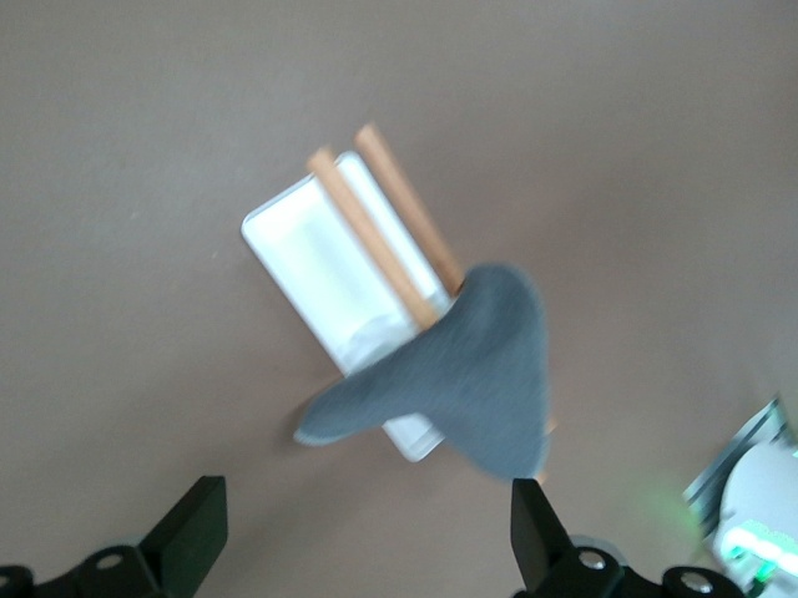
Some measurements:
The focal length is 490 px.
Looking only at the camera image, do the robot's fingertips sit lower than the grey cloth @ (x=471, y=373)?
Yes.
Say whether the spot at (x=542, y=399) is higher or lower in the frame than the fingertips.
Higher.
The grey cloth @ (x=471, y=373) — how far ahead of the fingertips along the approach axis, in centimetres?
~10.3 cm.
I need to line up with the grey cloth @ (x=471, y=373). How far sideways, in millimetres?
Right: 48 mm.
